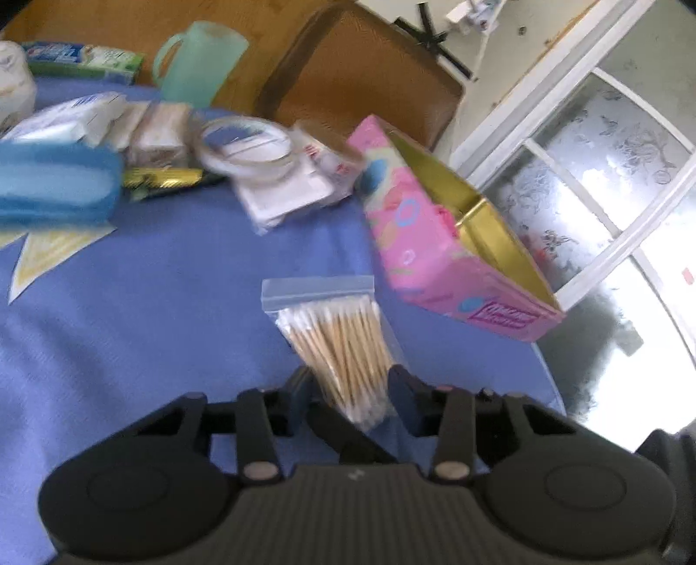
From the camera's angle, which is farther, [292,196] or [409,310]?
[409,310]

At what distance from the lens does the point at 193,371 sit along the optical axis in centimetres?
12.9

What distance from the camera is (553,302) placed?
418mm

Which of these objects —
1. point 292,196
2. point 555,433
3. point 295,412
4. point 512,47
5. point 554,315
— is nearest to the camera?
point 555,433

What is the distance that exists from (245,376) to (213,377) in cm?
1.6

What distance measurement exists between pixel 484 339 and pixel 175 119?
35.1 cm

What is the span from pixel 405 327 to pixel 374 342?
0.261ft

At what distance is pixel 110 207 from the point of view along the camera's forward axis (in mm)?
128

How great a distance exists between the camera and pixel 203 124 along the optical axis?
21.5cm

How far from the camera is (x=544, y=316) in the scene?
0.354 metres

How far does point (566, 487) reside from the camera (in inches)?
1.79

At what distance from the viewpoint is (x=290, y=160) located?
235 mm

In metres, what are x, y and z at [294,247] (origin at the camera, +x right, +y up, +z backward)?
(-0.044, 0.036, -0.227)

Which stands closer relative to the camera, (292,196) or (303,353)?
(303,353)

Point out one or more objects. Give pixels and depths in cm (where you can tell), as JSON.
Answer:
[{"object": "tape roll", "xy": [245, 145], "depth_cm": 25.5}, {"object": "mint mug", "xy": [195, 62], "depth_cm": 25.5}, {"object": "worktop", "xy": [165, 313], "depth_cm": 13.6}, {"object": "blue case", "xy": [57, 188]}]

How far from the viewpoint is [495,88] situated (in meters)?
0.545

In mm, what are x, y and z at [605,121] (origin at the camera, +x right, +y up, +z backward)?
(516, 368, -443)

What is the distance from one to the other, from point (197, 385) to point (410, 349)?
0.517ft
